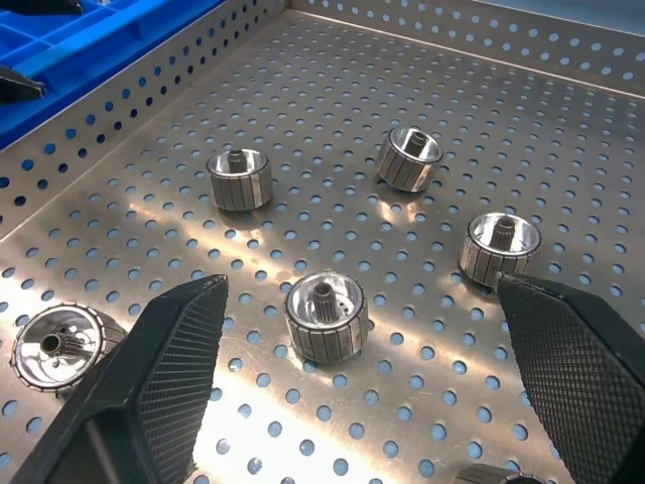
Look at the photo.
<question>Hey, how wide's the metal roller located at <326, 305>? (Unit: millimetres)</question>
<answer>roughly 36 mm</answer>
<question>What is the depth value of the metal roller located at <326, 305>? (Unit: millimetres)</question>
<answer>178 mm, roughly.</answer>
